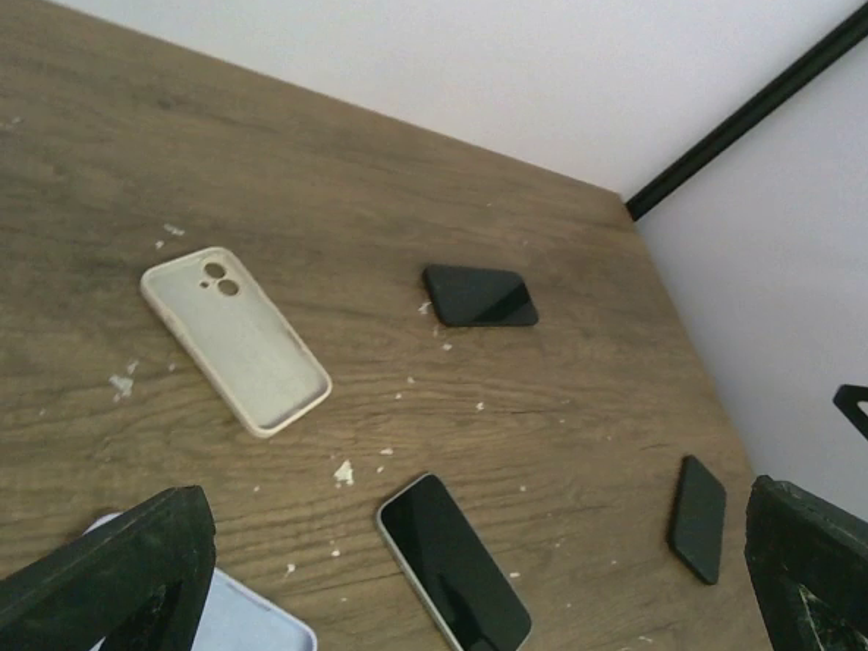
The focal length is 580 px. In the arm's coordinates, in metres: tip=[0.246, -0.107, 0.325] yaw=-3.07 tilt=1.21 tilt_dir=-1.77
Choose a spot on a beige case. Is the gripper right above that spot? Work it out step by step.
Beige case: at (252, 355)
Going straight down, the gripper lands: below the picture
Error right in the picture ≈ 0.011 m
Error up in the picture ≈ 0.216 m
Picture right, in the arm's axes = (cos(yaw), sin(yaw)) = (cos(-3.07), sin(-3.07)) = (-0.997, -0.072)
Picture up, in the arm's axes = (-sin(yaw), cos(yaw)) = (0.072, -0.997)
Move = error right × picture right + error up × picture up = 0.011 × (-0.997, -0.072) + 0.216 × (0.072, -0.997) = (0.005, -0.216) m
New position = tip + move = (0.246, -0.107) + (0.005, -0.216) = (0.251, -0.323) m
Distance to move = √(0.005² + (-0.216)²) = 0.216 m
Lined up (within 0.02 m)? 0.216 ≥ 0.02, so no
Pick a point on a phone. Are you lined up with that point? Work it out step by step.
Phone: at (474, 604)
Going straight down, the gripper lands: below the picture
Error right in the picture ≈ 0.216 m
Error up in the picture ≈ 0.068 m
Picture right, in the arm's axes = (cos(yaw), sin(yaw)) = (cos(-3.07), sin(-3.07)) = (-0.997, -0.072)
Picture up, in the arm's axes = (-sin(yaw), cos(yaw)) = (0.072, -0.997)
Move = error right × picture right + error up × picture up = 0.216 × (-0.997, -0.072) + 0.068 × (0.072, -0.997) = (-0.210, -0.083) m
New position = tip + move = (0.246, -0.107) + (-0.210, -0.083) = (0.036, -0.190) m
Distance to move = √((-0.210)² + (-0.083)²) = 0.226 m
Lined up (within 0.02 m)? 0.226 ≥ 0.02, so no
